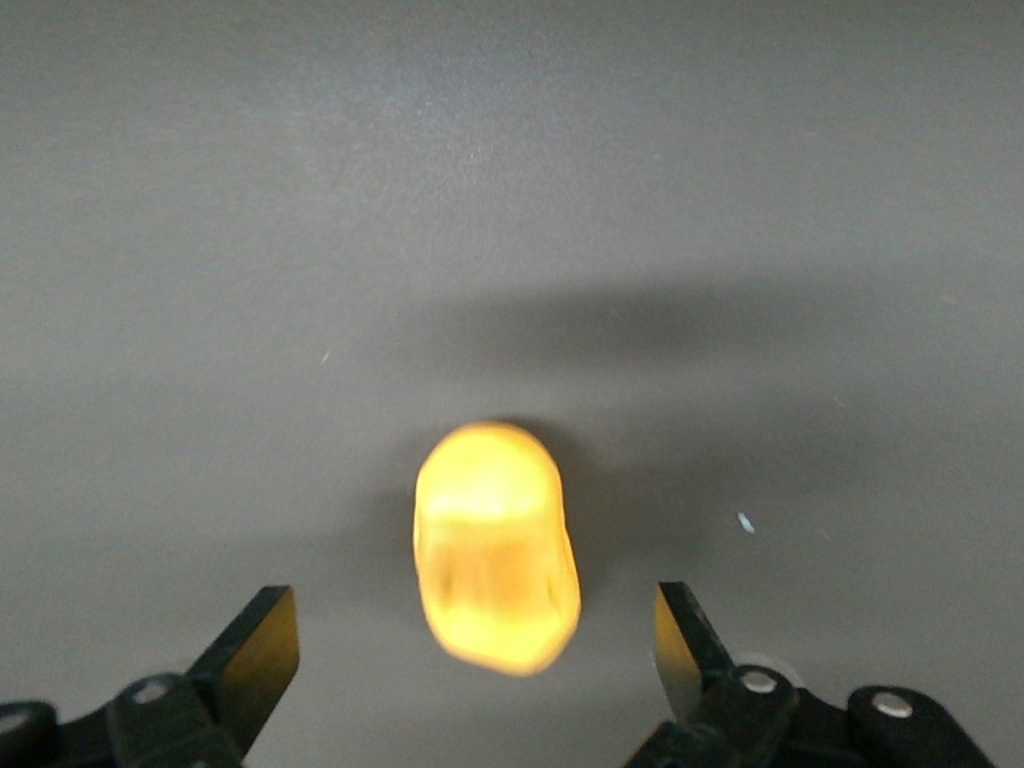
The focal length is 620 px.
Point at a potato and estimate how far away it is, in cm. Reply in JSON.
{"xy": [495, 548], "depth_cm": 20.6}
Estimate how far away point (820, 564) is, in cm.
25.5
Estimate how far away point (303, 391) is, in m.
0.238
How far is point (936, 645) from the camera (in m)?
0.264
